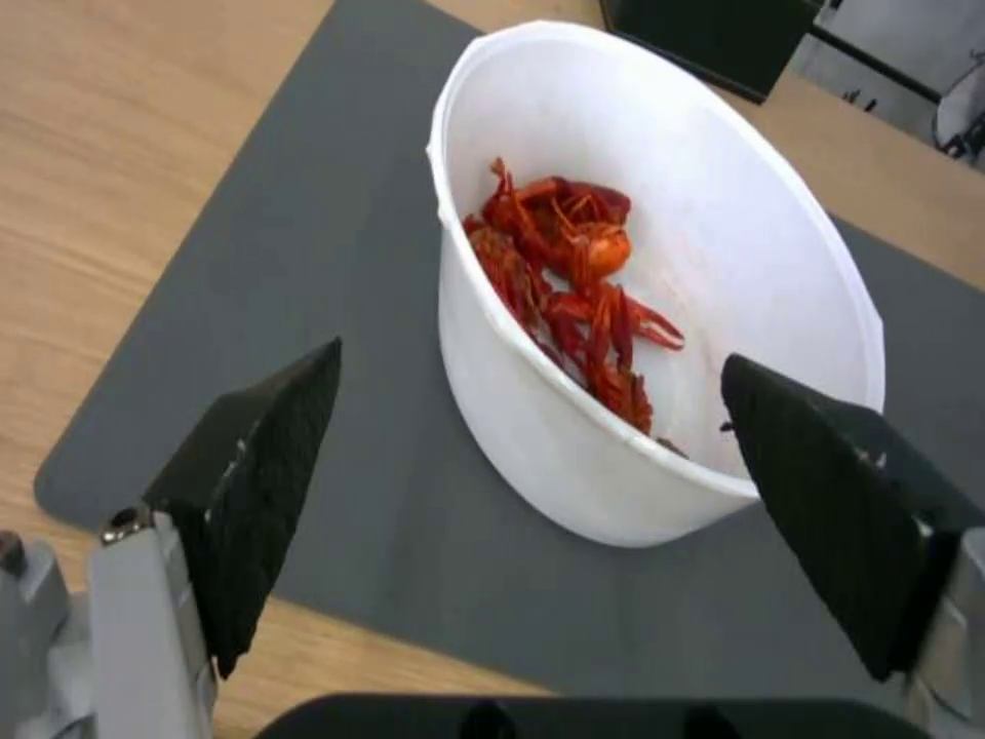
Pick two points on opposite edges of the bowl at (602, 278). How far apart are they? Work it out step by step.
Real span ≈ 22.2 cm
Opposite edges: (451, 387), (778, 154)
Apparent span = √((778 − 451)² + (387 − 154)²) = 402 px
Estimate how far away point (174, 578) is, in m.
0.071
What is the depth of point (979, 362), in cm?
46.2
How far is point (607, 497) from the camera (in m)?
0.208
